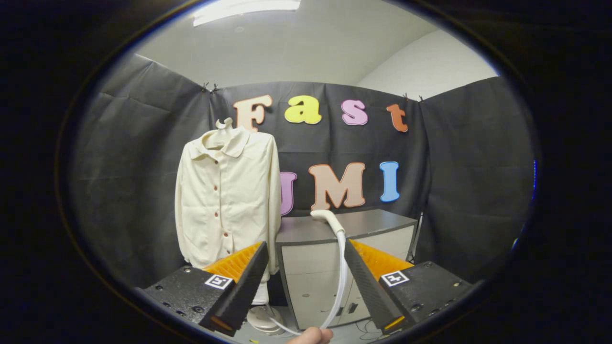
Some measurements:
Comparing the grey desk near [373, 224] with the surface at [362, 238], the nearer to the camera is the surface at [362, 238].
Comparing the cream button-front shirt near [228, 200] with the surface at [404, 105], the nearer to the camera is the cream button-front shirt near [228, 200].
Comparing the surface at [186, 206] with the surface at [387, 201], the nearer to the camera is the surface at [186, 206].
Comparing the surface at [318, 263] with the surface at [418, 180], the nearer to the camera is the surface at [318, 263].
The depth at the surface at [398, 200] is 92 cm.
